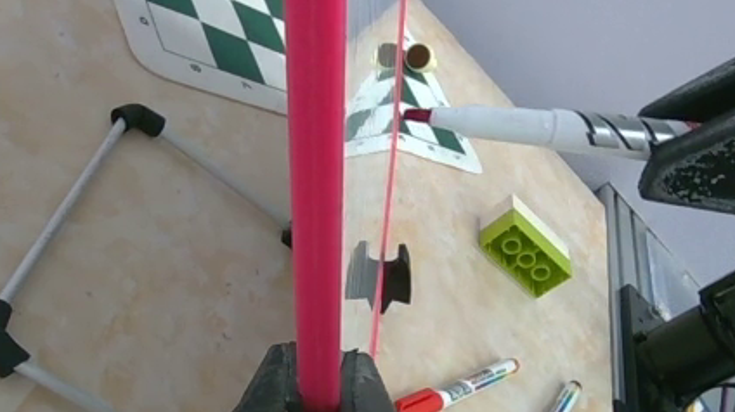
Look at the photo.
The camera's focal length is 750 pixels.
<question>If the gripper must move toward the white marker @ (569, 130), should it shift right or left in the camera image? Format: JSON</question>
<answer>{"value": "right"}</answer>
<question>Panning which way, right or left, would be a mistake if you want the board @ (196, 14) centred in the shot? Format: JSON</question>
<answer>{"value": "right"}</answer>
